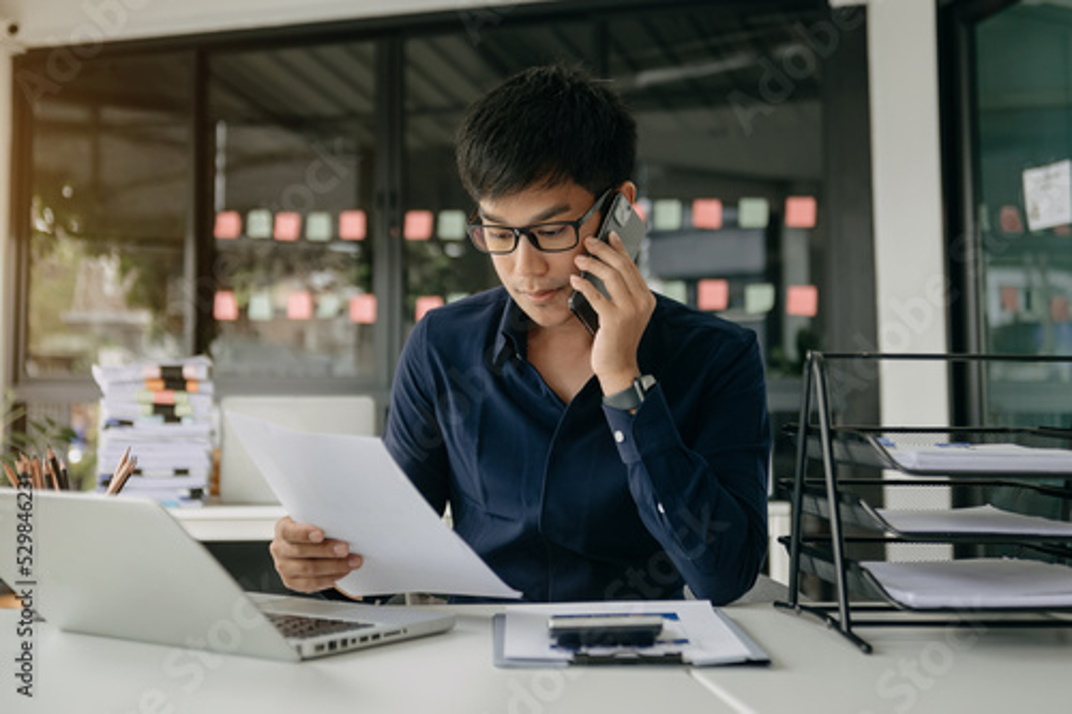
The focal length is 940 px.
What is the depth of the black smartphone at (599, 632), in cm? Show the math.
Edges: (548, 633), (663, 630)
Real span across the view ~ 10.3 cm
Apparent span = sqrt((663 - 548)**2 + (633 - 630)**2) = 115 px
Distance from the camera = focal length * real span / apparent span = 940 * 10.3 / 115 = 84.2 cm
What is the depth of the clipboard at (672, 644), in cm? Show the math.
Edges: (492, 636), (746, 632)
Real span across the view ~ 22.1 cm
Apparent span = sqrt((746 - 492)**2 + (636 - 632)**2) = 254 px
Distance from the camera = focal length * real span / apparent span = 940 * 22.1 / 254 = 81.8 cm
